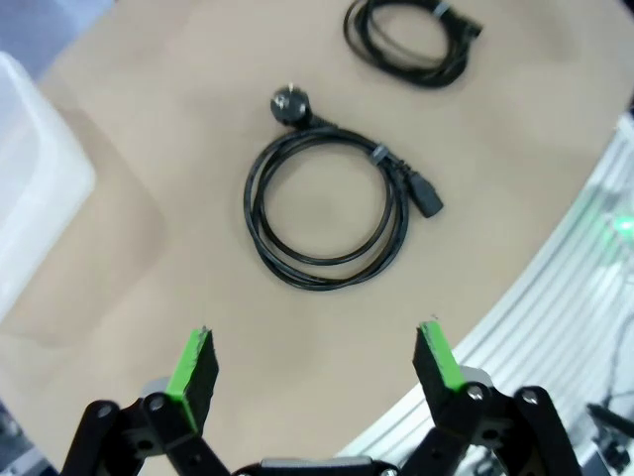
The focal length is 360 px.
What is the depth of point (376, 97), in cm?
35.0
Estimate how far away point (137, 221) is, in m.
0.34
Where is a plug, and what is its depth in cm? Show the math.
Location: (423, 195)
Endpoints: (412, 201), (432, 186)
Apparent span = sqrt((432 - 412)**2 + (201 - 186)**2) = 25 px
Real span ~ 2.4 cm
Distance from the camera = focal length * real span / apparent span = 360 * 2.4 / 25 = 34.6 cm
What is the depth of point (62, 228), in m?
0.34
